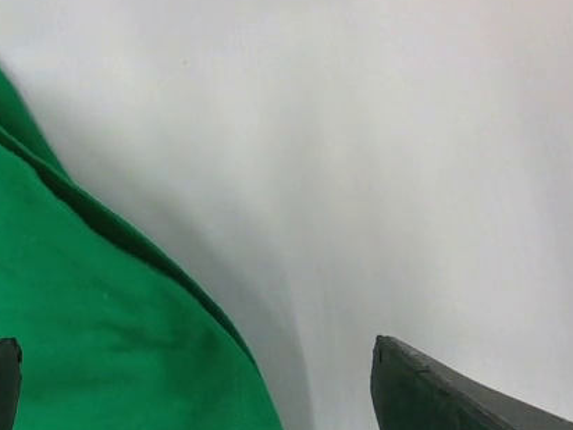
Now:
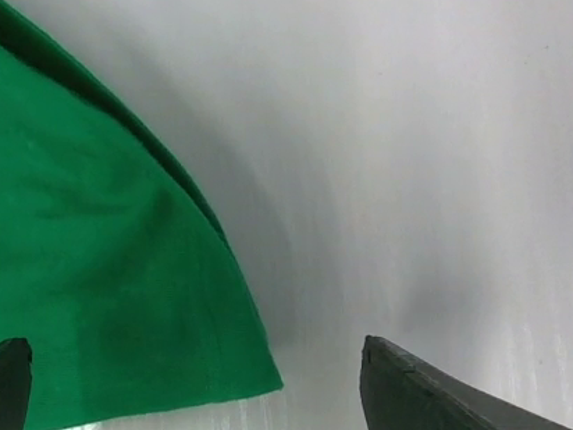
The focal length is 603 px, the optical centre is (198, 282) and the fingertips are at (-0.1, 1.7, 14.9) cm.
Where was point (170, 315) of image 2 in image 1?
[212, 426]
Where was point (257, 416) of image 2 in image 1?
out of view
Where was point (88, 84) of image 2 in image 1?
[154, 257]
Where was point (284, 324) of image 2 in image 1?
out of view
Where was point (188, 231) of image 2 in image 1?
[228, 360]
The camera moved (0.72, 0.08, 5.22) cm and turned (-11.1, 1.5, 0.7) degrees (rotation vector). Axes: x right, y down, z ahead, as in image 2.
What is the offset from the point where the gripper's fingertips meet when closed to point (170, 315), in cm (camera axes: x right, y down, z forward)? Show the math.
Match in image 1: (212, 426)
Lens distortion: small
Without the rotation = (212, 426) rotated by (11.1, -1.5, -0.7) degrees = (197, 306)
Shift in x = 197 − 170 = 27 px
Pixels from centre = 197 − 198 = -1 px
Depth = (focal length × move right − pixels from centre × move ahead) ÷ shift = (603 × 0.72 − (-1) × 5.22) ÷ 27 = (434.16 − (-5.22)) ÷ 27 = 439.38 ÷ 27 = 16.3 cm
Right of the camera = (x − centre x) × depth ÷ focal length = (170 − 198) × 16.3 ÷ 603 = -0.8 cm
Down from the camera = (y − centre y) × depth ÷ focal length = (315 − 282) × 16.3 ÷ 603 = 0.9 cm
Offset = (right, down, depth) − fingertips = (-0.8, 0.9, 16.3) − (-0.1, 1.7, 14.9) = (-0.7, -0.8, 1.4) cm
Would the fingertips close on that exact spot? maybe
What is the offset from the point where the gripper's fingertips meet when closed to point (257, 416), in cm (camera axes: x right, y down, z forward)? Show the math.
Match in image 1: out of view, so can't triangulate
Depth by eye ≈ 16.7 cm
Right of the camera = (x − centre x) × depth ÷ focal length = (257 − 198) × 16.7 ÷ 603 = 1.6 cm
Down from the camera = (y − centre y) × depth ÷ focal length = (416 − 282) × 16.7 ÷ 603 = 3.7 cm
Offset = (right, down, depth) − fingertips = (1.6, 3.7, 16.7) − (-0.1, 1.7, 14.9) = (1.7, 2.0, 1.8) cm
Would the fingertips close on that exact spot? no
